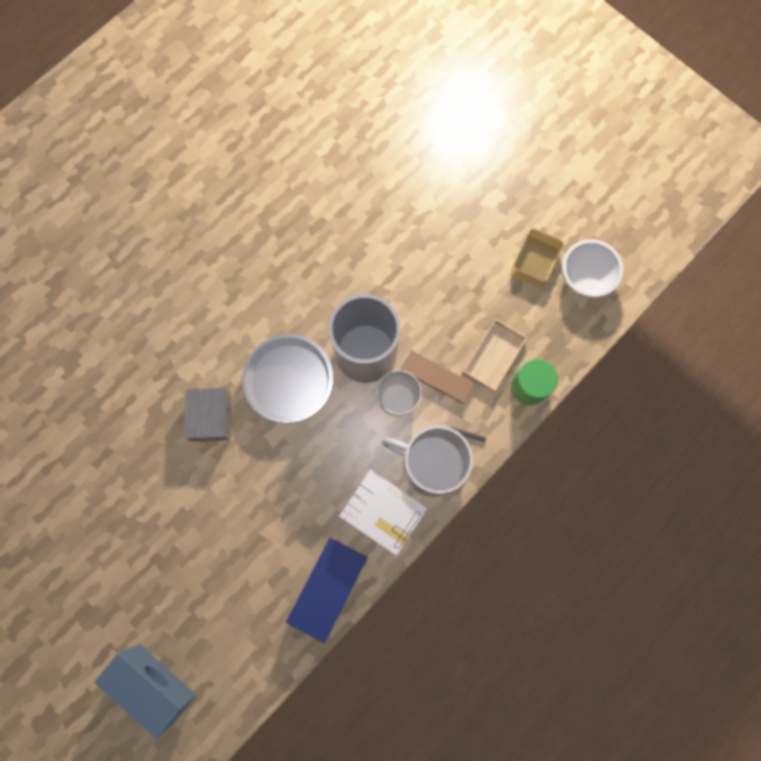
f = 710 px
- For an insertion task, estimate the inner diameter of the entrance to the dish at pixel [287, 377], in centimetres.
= 12.1
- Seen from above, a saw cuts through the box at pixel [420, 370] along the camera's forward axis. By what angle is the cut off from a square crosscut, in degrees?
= 29
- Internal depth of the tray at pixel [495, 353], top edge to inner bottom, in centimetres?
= 1.5
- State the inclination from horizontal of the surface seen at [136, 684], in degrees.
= 0
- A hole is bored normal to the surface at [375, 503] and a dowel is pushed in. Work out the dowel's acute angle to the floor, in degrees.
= 90
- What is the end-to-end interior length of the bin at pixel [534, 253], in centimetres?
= 7.0
